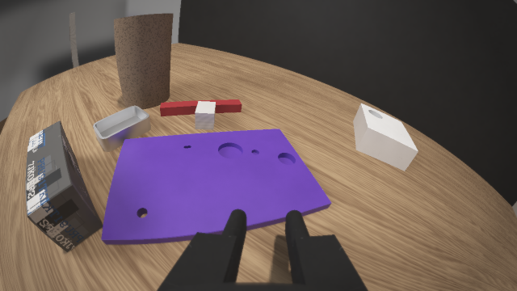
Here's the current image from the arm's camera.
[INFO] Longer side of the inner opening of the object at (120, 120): 6.8 cm
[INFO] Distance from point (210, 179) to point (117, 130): 16.0 cm
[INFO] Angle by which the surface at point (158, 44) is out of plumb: 1°
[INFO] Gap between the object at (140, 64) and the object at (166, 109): 2.0 cm
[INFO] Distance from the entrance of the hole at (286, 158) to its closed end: 0.8 cm
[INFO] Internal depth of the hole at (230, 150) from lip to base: 0.6 cm
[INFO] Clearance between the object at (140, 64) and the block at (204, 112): 7.7 cm
